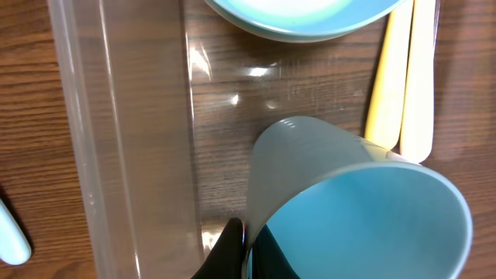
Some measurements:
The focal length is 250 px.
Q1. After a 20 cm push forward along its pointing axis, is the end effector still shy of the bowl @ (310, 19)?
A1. Nope.

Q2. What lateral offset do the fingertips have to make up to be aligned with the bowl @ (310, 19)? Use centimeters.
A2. Right by 3.5 cm.

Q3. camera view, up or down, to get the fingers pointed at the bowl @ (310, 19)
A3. Up.

